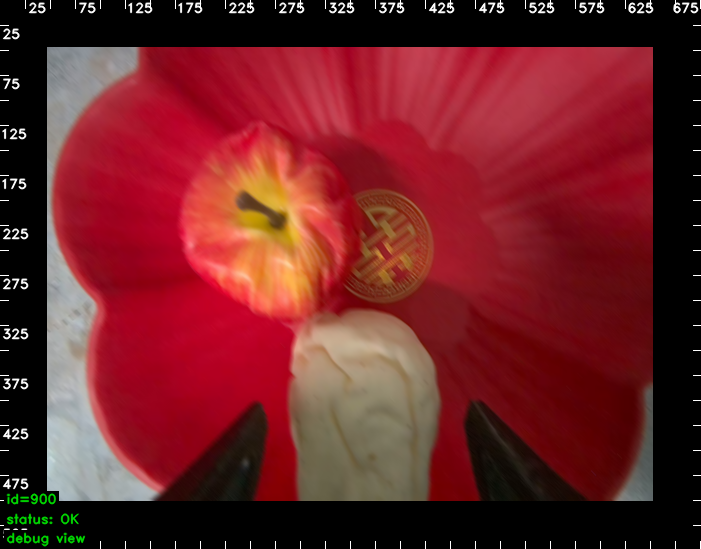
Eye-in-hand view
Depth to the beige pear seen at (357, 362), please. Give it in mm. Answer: 85 mm
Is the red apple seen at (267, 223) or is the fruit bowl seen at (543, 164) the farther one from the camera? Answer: The fruit bowl
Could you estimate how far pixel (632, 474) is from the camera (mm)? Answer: 138 mm
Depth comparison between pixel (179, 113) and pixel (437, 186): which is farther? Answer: Pixel (437, 186)
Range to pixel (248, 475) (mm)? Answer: 85 mm
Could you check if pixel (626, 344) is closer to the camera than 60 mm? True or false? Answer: False
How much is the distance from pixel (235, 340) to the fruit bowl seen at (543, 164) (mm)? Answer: 177 mm
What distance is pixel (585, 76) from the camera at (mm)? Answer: 105 mm
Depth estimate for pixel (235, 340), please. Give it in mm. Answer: 132 mm
